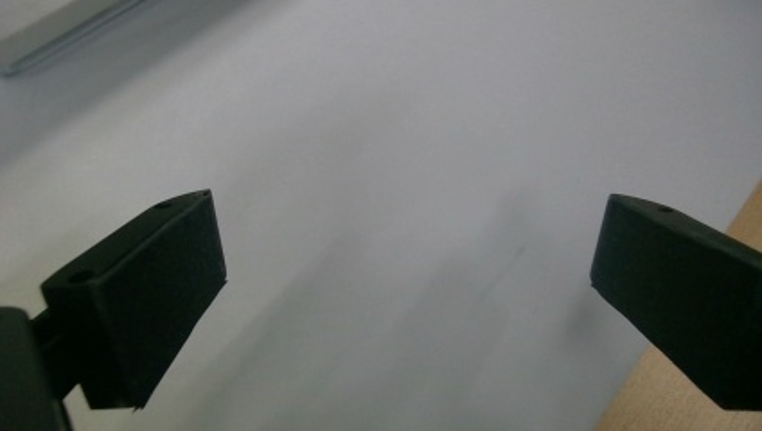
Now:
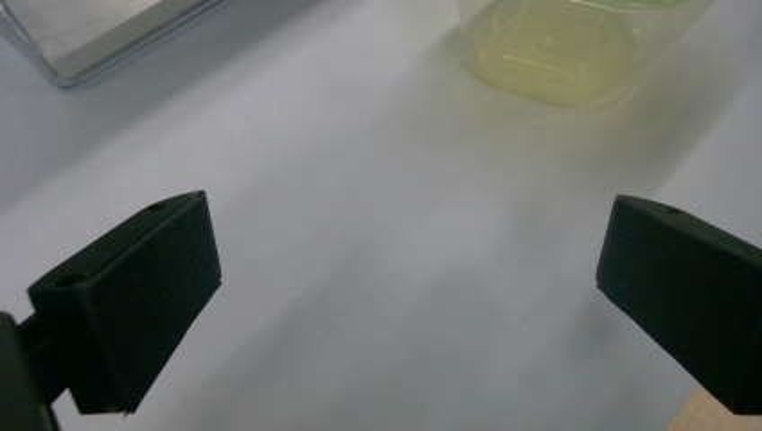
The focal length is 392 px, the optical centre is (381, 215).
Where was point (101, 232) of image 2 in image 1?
[53, 226]
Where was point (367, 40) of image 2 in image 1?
[327, 21]
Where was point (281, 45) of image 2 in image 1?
[238, 28]
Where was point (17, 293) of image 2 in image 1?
out of view
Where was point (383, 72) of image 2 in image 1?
[344, 53]
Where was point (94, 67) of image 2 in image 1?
[36, 53]
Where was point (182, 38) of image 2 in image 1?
[133, 22]
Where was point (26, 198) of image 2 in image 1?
out of view
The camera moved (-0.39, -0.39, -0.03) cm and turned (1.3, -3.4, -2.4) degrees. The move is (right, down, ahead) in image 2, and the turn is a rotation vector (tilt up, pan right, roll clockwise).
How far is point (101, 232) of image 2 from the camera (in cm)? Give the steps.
Same point in image 1: (53, 226)
Lens distortion: small
With the camera's turn undone = (53, 226) rotated by (-1.3, 3.4, 2.4) degrees = (90, 222)
Parallax in x = 90 - 101 = -11 px
Pixels from centre = 90 - 381 = -291 px
Depth = (focal length * move right - pixels from centre * move ahead) / parallax = (392 * (-0.39) - (-291) * (-0.03)) / (-11) = (-152.88 - 8.73) / (-11) = -161.61 / (-11) = 14.7 cm
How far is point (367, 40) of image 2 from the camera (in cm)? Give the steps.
Same point in image 1: (327, 21)
Lens distortion: small
With the camera's turn undone = (327, 21) rotated by (-1.3, 3.4, 2.4) degrees = (359, 31)
Parallax in y = 31 - 40 = -9 px, too small to triangulate
Estimated depth: about 18.0 cm
